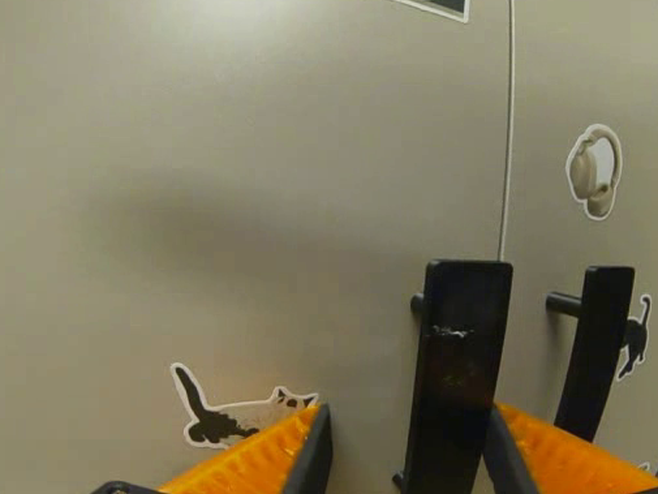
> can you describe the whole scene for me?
the view is filled by two plain grey-beige doors that meet at a thin vertical seam, each with a black bar handle. there are cat stickers and a headphones sticker on them. orange and black gripper fingers reach in from the bottom, near one of the handles.
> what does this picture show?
a gripper with orange fingers is up close to a pale grey-beige surface with black handles and a few stickers on it.
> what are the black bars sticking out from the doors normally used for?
they're handles for pulling the doors open.
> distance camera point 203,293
I'd estimate 13.1 cm.
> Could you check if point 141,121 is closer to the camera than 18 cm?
Yes.
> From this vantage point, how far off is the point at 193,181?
That's 12.6 cm.
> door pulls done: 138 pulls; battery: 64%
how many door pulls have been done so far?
138 pulls have been done.
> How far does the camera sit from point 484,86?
15.0 cm or so.
